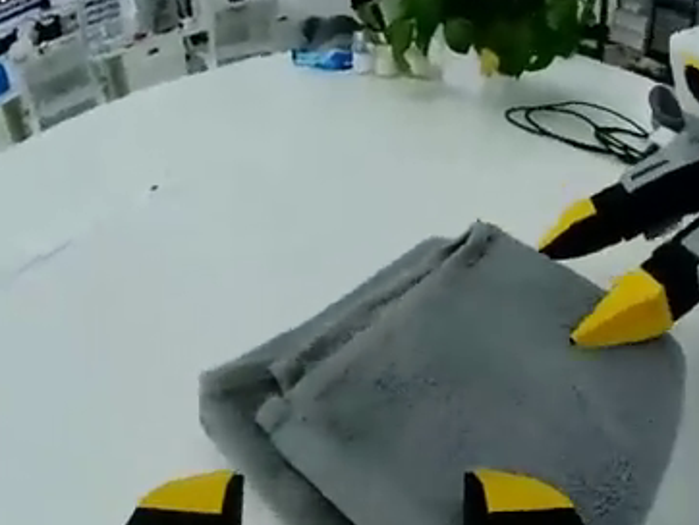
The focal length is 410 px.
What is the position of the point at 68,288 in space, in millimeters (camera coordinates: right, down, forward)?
(-230, 17, 277)

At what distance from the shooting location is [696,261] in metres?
0.135

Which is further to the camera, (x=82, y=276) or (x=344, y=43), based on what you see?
(x=344, y=43)

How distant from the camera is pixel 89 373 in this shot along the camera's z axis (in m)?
0.212

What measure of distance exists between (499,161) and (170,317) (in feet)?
1.201

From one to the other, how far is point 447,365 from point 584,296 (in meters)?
0.083

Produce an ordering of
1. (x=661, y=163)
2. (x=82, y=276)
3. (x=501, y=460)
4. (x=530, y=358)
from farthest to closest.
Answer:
(x=82, y=276), (x=661, y=163), (x=530, y=358), (x=501, y=460)

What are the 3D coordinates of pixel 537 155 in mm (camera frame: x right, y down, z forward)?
(224, -133, 446)

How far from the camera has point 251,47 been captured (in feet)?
8.183

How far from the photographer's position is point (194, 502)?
0.268 feet

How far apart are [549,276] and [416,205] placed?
183 mm

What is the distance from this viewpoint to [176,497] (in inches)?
3.26

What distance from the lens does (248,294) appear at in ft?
0.869

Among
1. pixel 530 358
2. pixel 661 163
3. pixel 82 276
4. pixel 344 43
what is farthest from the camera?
pixel 344 43

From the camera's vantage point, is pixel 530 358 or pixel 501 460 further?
pixel 530 358

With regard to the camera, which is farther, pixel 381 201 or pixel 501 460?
pixel 381 201

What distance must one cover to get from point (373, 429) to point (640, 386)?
113 mm

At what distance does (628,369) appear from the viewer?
5.55 inches

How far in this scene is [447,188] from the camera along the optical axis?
1.228ft

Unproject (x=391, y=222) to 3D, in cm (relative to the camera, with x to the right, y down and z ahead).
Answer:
(3.3, -3.2, 32.7)

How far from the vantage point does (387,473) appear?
11.6cm

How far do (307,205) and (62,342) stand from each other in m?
0.228

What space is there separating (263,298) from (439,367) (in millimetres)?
149
